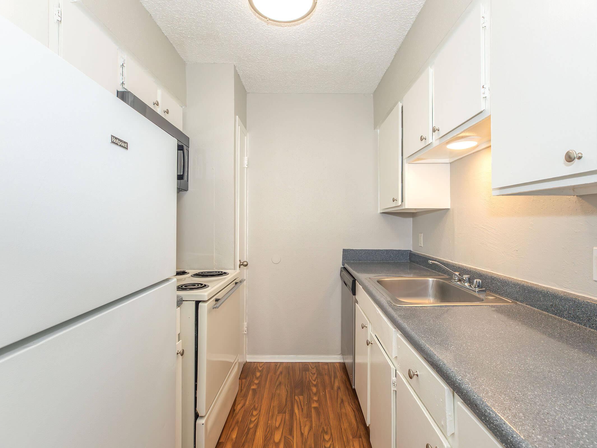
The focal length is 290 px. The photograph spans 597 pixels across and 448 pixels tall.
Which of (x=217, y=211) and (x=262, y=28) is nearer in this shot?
(x=262, y=28)

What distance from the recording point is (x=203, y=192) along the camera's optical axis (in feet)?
7.26

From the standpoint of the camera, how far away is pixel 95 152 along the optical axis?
66cm

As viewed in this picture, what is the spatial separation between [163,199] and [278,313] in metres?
1.94

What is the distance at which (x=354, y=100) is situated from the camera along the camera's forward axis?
8.78 ft

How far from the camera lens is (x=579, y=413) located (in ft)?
1.70

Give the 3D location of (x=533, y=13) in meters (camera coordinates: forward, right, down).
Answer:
(0.78, 0.66, -0.59)

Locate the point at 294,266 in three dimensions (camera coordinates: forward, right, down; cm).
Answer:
(267, -3, 39)

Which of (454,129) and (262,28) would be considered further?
(262,28)

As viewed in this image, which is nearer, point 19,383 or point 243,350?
point 19,383

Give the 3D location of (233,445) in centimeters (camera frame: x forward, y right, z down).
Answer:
(167, -38, 129)

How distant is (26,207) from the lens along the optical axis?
0.50 m

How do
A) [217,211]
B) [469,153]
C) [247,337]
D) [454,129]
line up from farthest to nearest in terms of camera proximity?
[247,337] > [217,211] > [469,153] > [454,129]

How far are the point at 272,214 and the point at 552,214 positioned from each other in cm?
200

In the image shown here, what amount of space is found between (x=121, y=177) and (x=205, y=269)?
156 centimetres

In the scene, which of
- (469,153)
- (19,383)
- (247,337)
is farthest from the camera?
(247,337)

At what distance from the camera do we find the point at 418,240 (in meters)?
2.45

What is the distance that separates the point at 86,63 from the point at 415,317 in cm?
166

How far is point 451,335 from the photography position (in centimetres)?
89

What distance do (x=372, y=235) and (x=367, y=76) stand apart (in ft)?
4.50

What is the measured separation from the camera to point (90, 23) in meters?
1.22

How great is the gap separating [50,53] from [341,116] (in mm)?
2403

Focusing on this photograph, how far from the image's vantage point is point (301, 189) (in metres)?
2.67
